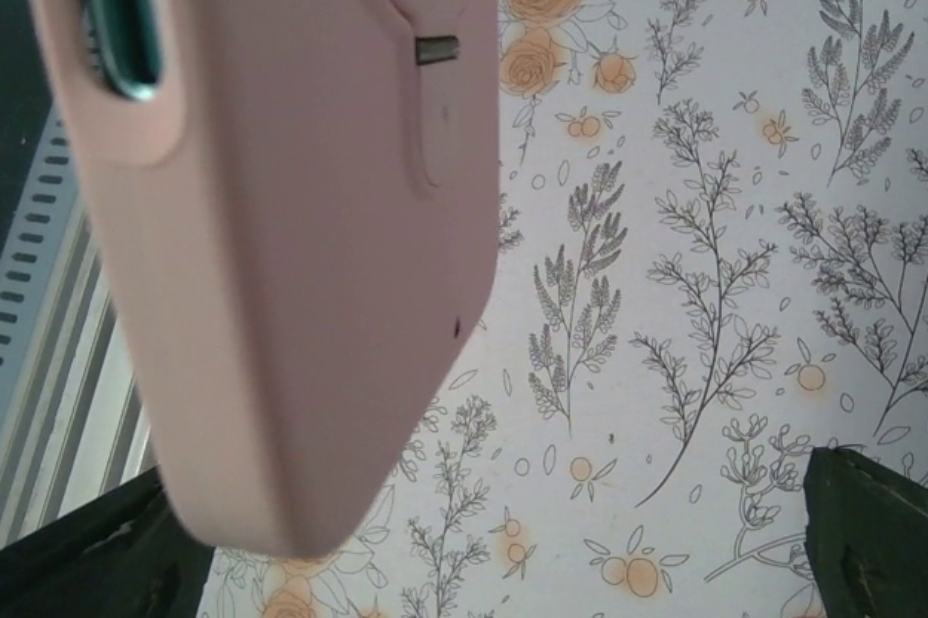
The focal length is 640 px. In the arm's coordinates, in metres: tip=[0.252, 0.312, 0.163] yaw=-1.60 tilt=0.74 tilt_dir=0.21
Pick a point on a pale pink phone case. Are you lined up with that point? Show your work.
Pale pink phone case: at (291, 186)
Where the gripper would land, going straight down: (602, 462)
Offset right in the image ≈ -0.002 m
Offset up in the image ≈ 0.025 m
Image right, in the arm's axes = (cos(yaw), sin(yaw)) = (cos(-1.60), sin(-1.60)) = (-0.029, -1.000)
Image up, in the arm's axes = (-sin(yaw), cos(yaw)) = (1.000, -0.029)
Move = offset right · image right + offset up · image up = -0.002 · (-0.029, -1.000) + 0.025 · (1.000, -0.029) = (0.025, 0.001) m
Target = tip + move = (0.252, 0.312) + (0.025, 0.001) = (0.277, 0.313) m
Distance to move = √(0.025² + 0.001²) = 0.025 m
Lined up (within 0.02 m)? 0.025 ≥ 0.02, so no
